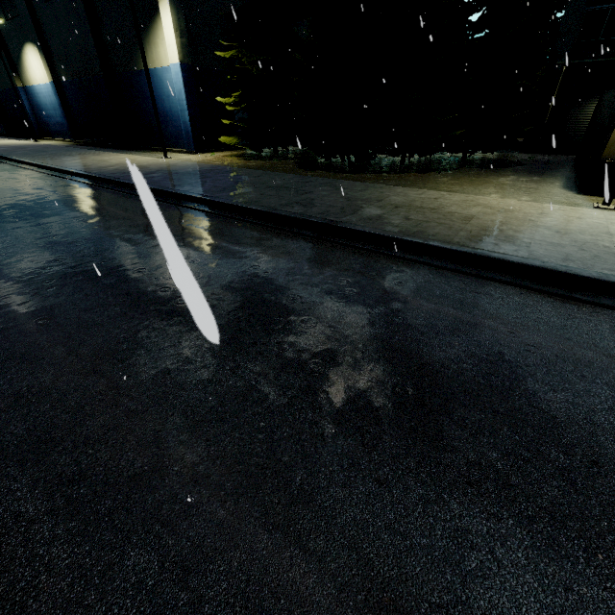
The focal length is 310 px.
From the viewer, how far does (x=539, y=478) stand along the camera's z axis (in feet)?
8.09

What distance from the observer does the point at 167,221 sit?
850cm

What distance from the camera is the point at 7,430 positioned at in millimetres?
2854

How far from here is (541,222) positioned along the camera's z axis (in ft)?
24.3

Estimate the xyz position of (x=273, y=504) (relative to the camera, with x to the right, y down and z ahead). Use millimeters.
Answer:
(-256, 1475, 2309)

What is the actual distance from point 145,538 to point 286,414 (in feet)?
4.53

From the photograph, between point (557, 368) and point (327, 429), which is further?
point (557, 368)

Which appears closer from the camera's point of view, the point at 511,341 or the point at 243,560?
the point at 243,560

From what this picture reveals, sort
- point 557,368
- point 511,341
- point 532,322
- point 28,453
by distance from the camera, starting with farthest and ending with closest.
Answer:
point 532,322
point 511,341
point 557,368
point 28,453

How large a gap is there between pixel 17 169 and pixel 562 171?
28404 mm

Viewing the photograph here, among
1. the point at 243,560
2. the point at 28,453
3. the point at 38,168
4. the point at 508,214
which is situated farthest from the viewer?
the point at 38,168

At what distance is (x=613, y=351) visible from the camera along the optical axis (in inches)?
149

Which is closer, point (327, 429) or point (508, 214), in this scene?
point (327, 429)

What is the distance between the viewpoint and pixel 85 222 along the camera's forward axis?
8.45 meters

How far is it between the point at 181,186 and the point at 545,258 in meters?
11.2

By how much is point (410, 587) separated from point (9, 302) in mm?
6345

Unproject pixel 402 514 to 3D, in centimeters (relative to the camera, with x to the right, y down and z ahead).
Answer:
(69, 151, 224)

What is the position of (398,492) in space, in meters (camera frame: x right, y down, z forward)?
(0.70, 1.43, 2.38)

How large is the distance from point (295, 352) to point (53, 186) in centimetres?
1476

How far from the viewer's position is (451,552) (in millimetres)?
2051

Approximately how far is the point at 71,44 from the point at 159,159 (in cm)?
1938

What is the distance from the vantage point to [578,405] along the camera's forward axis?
3.08m

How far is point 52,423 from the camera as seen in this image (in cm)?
292
